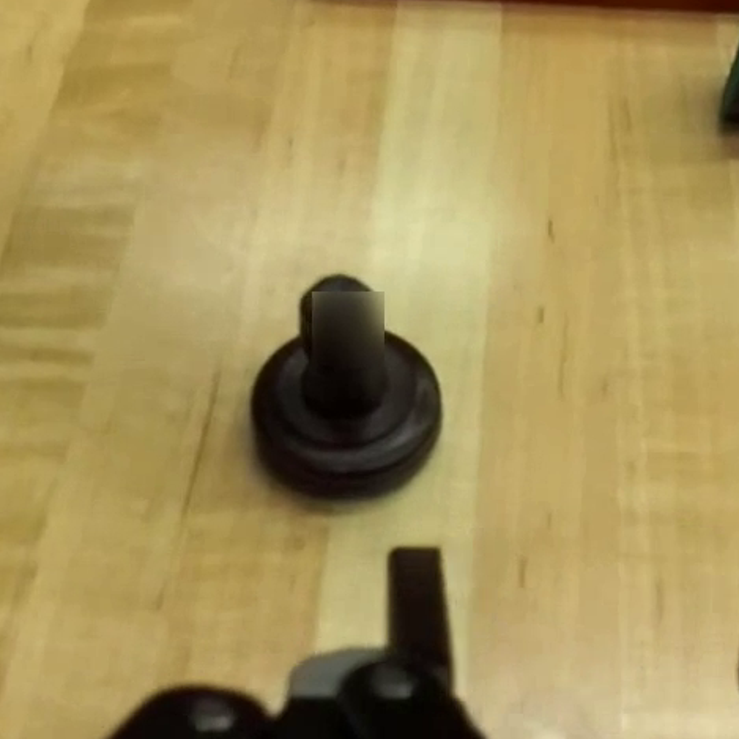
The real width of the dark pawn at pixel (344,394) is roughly 3.5 centimeters.
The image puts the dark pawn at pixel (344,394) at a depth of 20.6 centimeters.
